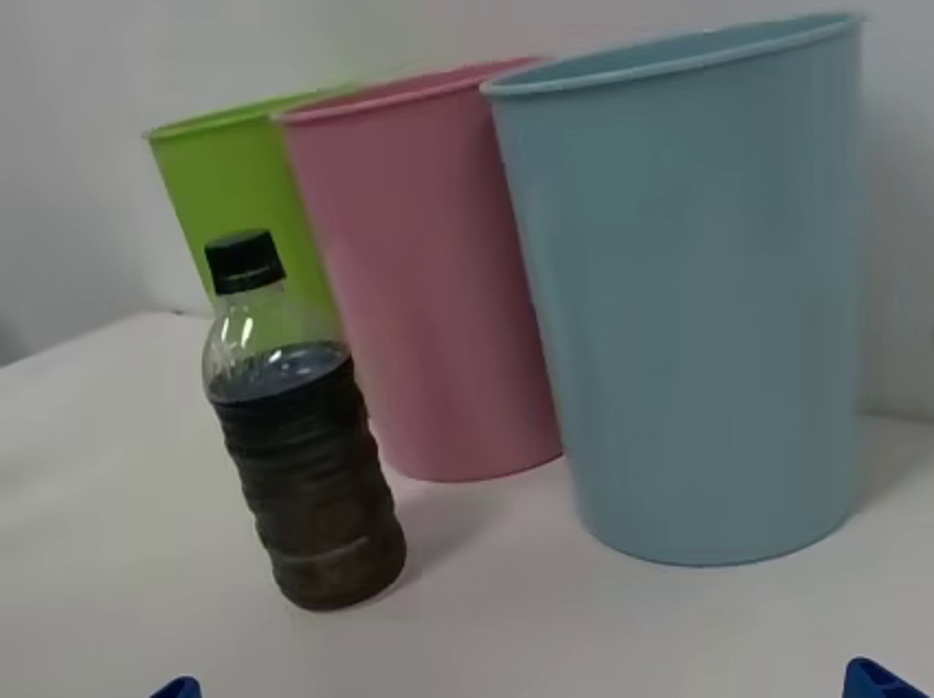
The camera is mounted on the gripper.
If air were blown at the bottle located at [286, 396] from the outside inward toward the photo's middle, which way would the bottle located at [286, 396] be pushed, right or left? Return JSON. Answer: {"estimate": "right"}
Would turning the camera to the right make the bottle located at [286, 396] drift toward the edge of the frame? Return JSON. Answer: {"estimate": "yes"}
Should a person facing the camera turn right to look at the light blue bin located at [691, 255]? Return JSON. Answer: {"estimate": "no"}
